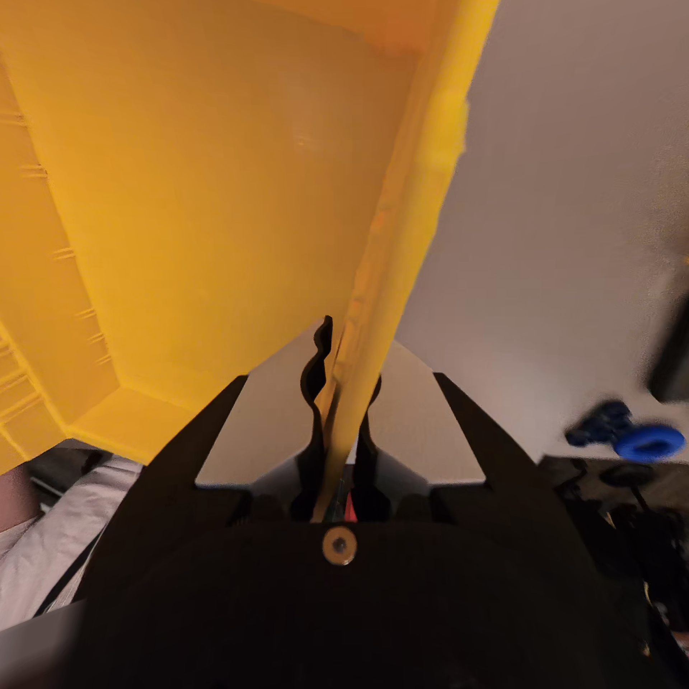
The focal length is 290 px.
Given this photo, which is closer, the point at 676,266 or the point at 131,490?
the point at 131,490

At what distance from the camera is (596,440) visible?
363 millimetres

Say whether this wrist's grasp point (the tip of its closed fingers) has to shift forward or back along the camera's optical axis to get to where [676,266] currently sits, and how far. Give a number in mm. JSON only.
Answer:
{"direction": "forward", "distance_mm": 42}

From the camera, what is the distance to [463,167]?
0.170 meters

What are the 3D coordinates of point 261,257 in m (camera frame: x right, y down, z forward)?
(-0.048, -0.050, 0.166)

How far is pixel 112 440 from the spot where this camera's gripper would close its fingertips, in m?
0.209

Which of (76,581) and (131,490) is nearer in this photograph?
(131,490)

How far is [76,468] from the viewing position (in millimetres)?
962

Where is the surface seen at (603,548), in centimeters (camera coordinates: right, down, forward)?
(102.1, 80.6, 114.2)

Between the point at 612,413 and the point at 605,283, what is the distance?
0.207 metres

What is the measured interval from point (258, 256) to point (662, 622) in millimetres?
1844

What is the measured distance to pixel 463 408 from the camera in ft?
0.271

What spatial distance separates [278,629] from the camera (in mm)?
41

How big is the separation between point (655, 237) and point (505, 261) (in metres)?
0.087

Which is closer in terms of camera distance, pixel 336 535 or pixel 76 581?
pixel 336 535

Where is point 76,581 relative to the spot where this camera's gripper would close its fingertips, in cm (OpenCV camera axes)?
(-39.9, 36.7, 28.0)

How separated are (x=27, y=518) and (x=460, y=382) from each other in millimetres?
728

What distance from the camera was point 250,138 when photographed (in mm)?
134

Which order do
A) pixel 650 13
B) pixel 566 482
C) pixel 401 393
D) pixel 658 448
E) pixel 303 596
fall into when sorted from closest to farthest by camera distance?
pixel 303 596, pixel 401 393, pixel 650 13, pixel 658 448, pixel 566 482

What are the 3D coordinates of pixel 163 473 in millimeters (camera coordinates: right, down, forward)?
(-41, 29, 66)

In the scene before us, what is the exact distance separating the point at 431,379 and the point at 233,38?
15.5cm

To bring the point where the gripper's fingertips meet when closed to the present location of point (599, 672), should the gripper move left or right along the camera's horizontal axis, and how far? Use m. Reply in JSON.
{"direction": "right", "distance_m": 0.035}

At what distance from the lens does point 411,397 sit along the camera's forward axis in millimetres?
86

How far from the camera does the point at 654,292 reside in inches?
8.22

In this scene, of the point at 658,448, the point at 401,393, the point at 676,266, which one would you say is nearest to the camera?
the point at 401,393

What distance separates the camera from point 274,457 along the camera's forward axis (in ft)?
0.226

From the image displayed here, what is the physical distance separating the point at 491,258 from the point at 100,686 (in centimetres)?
24.0
